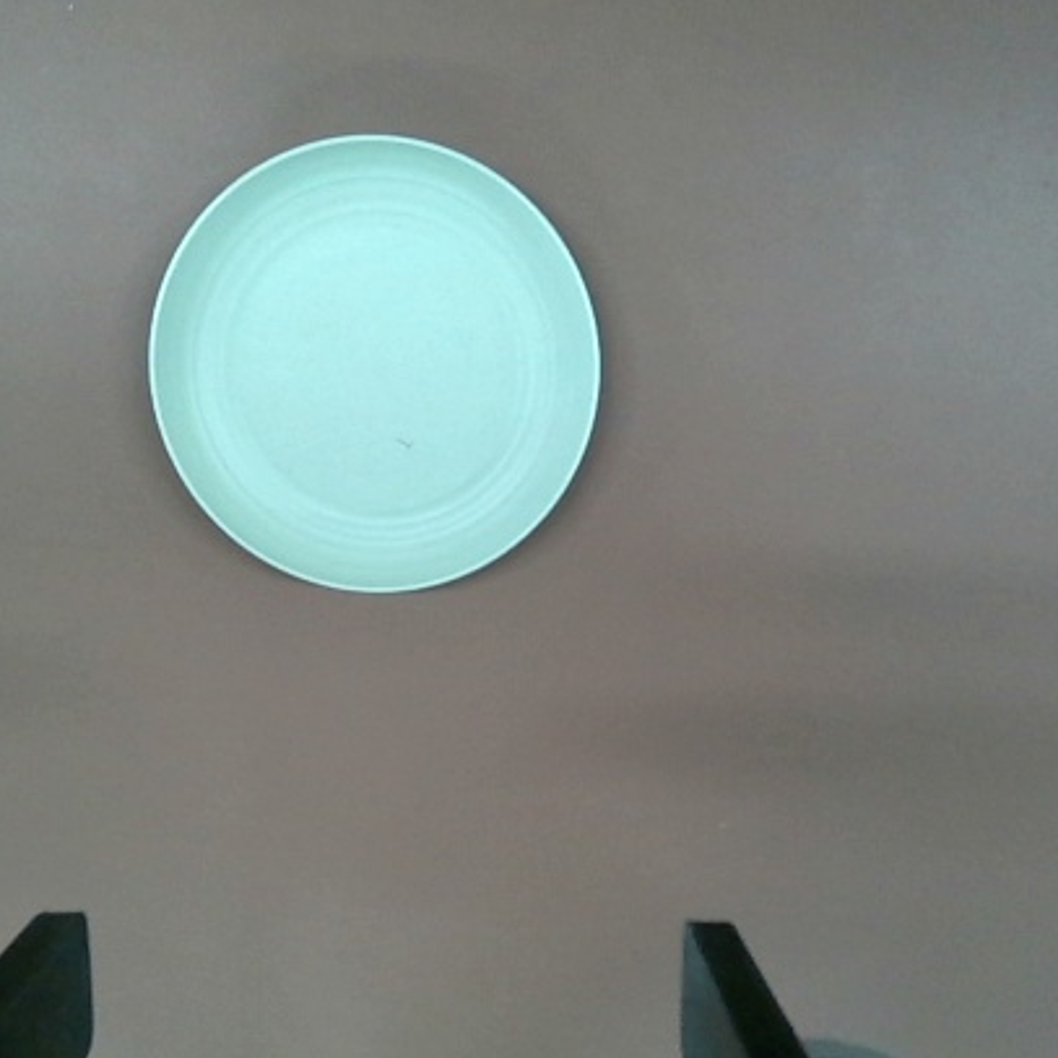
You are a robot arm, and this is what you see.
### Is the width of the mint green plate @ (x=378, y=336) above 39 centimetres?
no

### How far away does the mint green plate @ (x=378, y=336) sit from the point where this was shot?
0.522 metres

